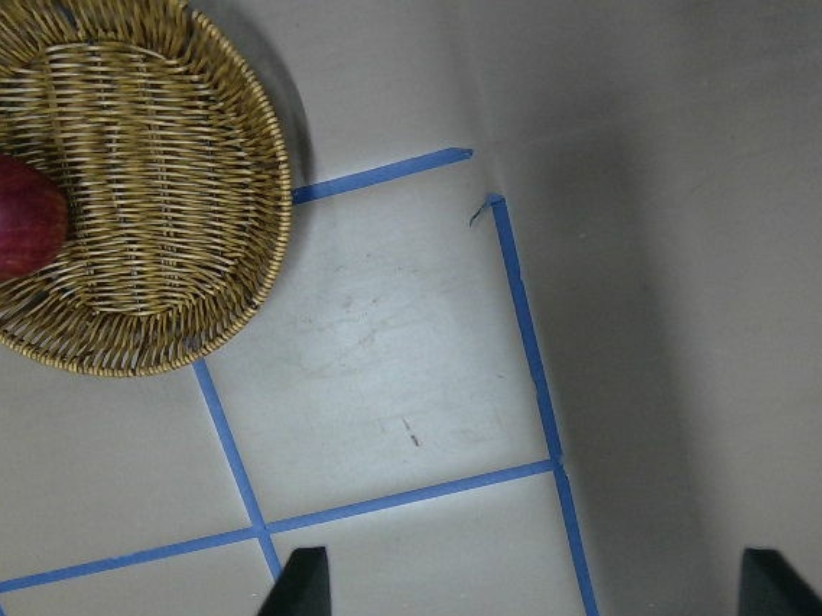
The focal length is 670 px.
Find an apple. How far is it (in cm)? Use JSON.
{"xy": [32, 203], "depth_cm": 40.0}
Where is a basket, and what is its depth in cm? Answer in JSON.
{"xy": [129, 100], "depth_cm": 42.7}
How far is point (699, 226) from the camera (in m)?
0.46
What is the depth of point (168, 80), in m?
0.42
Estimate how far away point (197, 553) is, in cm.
52.3
